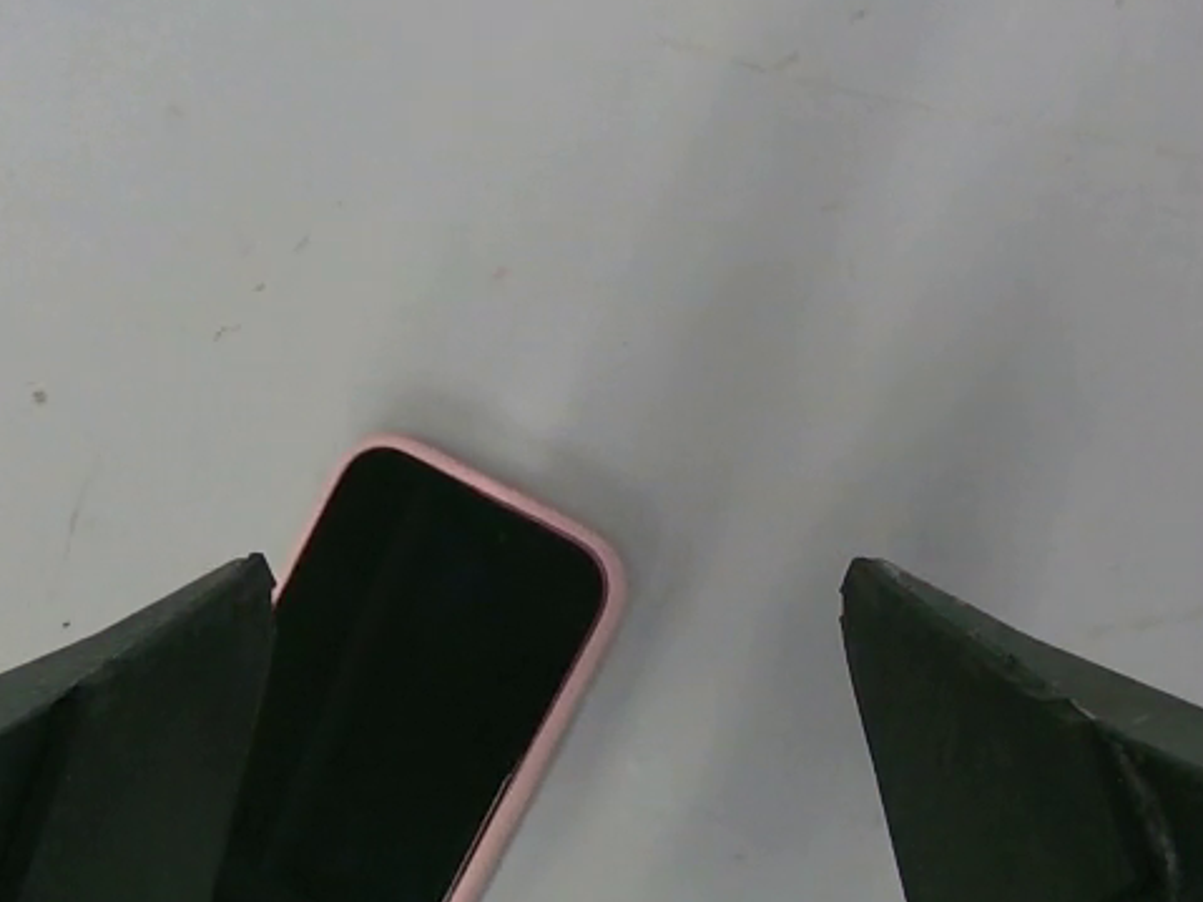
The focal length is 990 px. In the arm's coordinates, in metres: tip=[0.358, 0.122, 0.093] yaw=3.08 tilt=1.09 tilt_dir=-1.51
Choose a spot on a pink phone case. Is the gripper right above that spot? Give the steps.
Pink phone case: at (516, 795)
Where the gripper would land: (639, 602)
Error right in the image ≈ -0.027 m
Error up in the image ≈ -0.042 m
Image right, in the arm's axes = (cos(yaw), sin(yaw)) = (cos(3.08), sin(3.08)) = (-0.998, 0.062)
Image up, in the arm's axes = (-sin(yaw), cos(yaw)) = (-0.062, -0.998)
Move = error right × image right + error up × image up = -0.027 × (-0.998, 0.062) + (-0.042) × (-0.062, -0.998) = (0.030, 0.040) m
New position = tip + move = (0.358, 0.122) + (0.030, 0.040) = (0.388, 0.162) m
Distance to move = √(0.030² + 0.040²) = 0.050 m
Lined up (within 0.02 m)? 0.050 ≥ 0.02, so no
